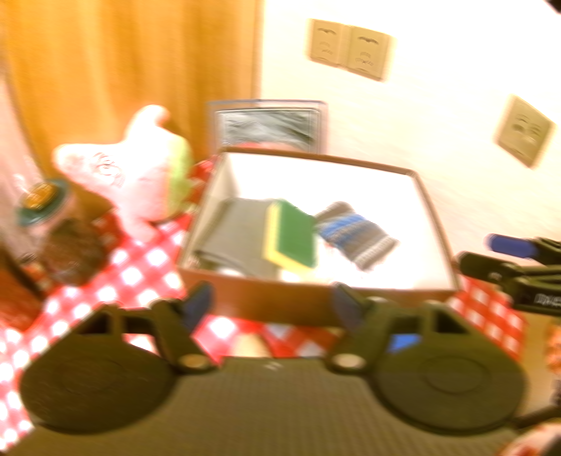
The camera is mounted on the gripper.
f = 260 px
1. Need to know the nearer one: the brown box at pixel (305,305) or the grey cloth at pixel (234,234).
The closer one is the brown box.
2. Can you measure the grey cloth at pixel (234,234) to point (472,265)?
About 30.0 centimeters, straight-line.
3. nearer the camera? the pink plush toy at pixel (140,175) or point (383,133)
The nearer one is the pink plush toy at pixel (140,175).
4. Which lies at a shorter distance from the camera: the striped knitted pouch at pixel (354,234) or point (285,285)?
Point (285,285) is the nearer one.
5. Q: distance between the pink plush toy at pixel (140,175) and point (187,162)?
Roughly 9.4 centimeters in a straight line.
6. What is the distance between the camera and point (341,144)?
Looks like 50.2 centimeters.
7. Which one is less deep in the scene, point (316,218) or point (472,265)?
Point (472,265) is in front.
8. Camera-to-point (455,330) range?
Somewhere near 6.7 centimeters.
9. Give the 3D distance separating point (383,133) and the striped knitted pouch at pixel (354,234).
approx 19.6 centimeters
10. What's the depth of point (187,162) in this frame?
Approximately 42.2 centimeters.
